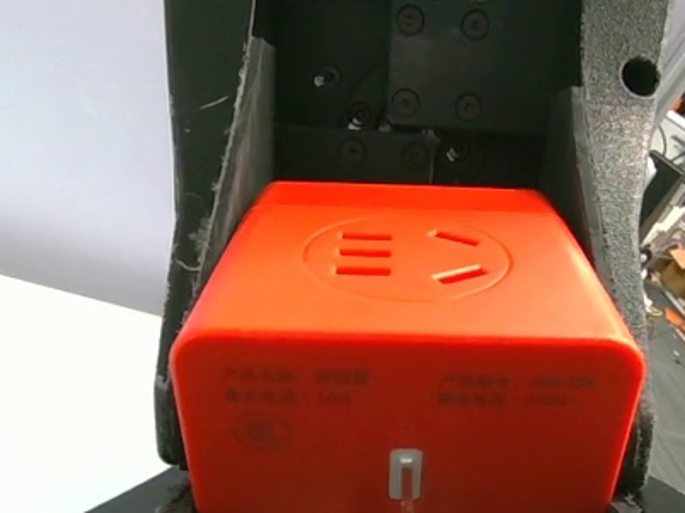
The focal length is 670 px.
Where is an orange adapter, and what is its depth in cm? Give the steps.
Location: (408, 363)
Endpoints: (178, 412), (628, 432)
Apparent size = sqrt((628 - 178)**2 + (432 - 412)**2) = 450 px
Real size ~ 6.4 cm
Distance = focal length * real size / apparent size = 670 * 6.4 / 450 = 9.5 cm
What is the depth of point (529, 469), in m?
0.10
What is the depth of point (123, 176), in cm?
67.8
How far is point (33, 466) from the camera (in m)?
0.53
